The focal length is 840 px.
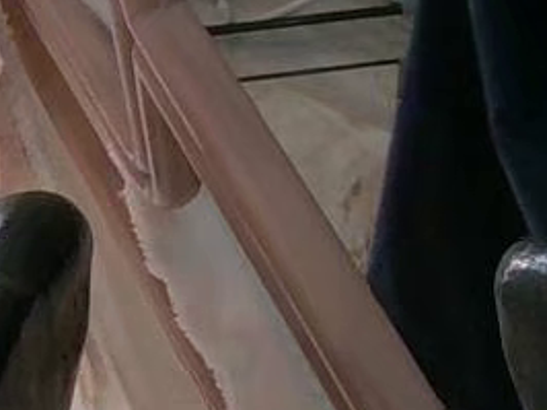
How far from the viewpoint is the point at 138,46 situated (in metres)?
0.114

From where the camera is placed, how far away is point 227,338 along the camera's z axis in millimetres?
118

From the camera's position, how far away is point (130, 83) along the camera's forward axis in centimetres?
12.0

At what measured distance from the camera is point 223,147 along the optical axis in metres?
0.108

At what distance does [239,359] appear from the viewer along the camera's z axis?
0.117m

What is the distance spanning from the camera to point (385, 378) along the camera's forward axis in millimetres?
101

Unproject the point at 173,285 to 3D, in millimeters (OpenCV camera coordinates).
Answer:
(-15, 12, 126)

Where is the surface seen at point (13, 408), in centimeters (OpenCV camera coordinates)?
(-2.2, 1.7, 6.9)

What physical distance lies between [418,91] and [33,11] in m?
0.242

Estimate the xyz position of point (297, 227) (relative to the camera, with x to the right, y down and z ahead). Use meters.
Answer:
(0.003, 0.003, 0.106)

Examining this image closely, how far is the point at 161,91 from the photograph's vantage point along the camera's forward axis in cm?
11.3

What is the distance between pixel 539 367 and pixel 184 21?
0.064 m

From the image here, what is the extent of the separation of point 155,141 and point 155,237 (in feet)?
0.051

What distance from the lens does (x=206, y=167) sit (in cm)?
10.9

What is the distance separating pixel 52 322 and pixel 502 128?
246 millimetres

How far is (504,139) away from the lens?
30.0cm
